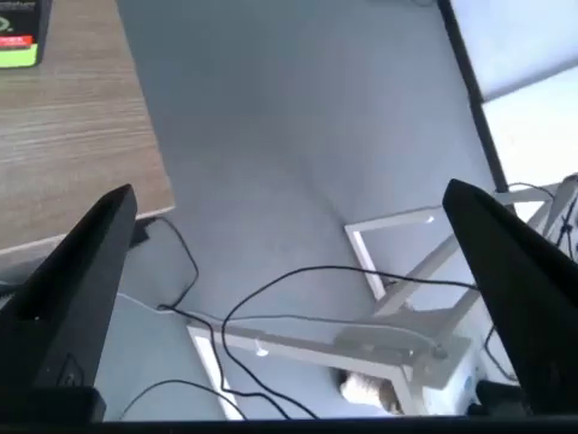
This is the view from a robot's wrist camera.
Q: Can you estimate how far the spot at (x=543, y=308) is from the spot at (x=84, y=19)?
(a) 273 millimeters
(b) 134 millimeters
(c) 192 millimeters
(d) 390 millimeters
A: d
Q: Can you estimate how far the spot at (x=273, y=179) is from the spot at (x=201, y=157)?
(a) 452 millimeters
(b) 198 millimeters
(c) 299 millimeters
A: c
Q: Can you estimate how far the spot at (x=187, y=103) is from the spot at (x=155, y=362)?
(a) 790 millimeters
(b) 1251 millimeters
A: a
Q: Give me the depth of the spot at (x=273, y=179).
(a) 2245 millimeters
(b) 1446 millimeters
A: b
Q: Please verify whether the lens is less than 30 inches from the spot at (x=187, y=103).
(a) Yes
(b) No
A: b
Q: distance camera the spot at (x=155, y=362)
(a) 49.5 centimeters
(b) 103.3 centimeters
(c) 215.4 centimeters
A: b
